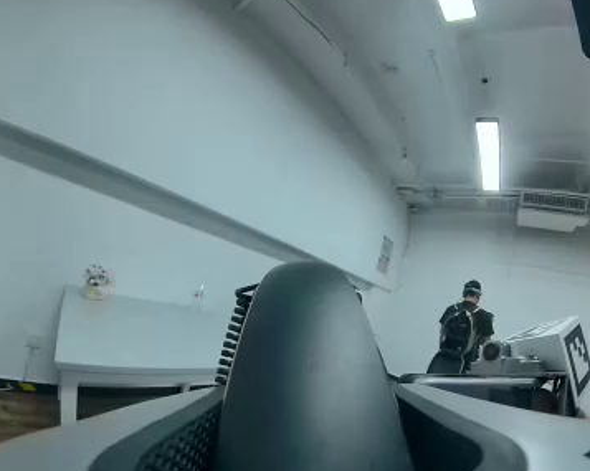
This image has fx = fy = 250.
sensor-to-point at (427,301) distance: 12 ft
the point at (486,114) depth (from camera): 7 ft
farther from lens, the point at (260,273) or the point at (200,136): The point at (260,273)
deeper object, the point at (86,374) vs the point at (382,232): The point at (382,232)
